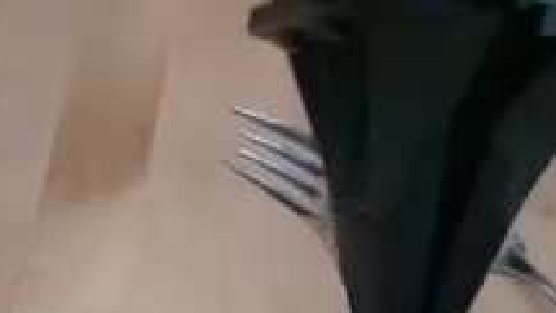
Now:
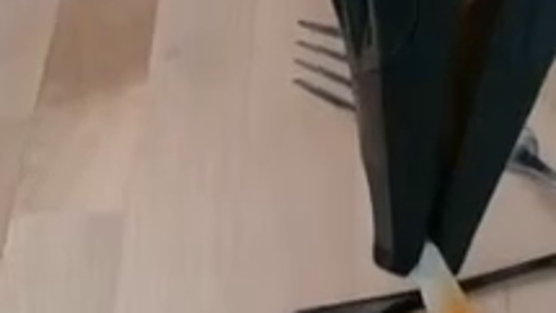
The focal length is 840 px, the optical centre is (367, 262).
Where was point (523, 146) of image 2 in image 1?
[508, 253]
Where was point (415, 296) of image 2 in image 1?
out of view
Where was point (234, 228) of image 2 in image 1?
out of view
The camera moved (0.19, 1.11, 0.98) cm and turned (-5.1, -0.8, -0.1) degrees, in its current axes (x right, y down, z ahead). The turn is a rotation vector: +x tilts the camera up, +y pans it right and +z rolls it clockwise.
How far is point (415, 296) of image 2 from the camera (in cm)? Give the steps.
Match in image 1: out of view, so can't triangulate
Depth by eye: about 32.2 cm
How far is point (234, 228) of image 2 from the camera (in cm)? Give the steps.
Match in image 1: out of view, so can't triangulate
Depth by eye: about 33.8 cm
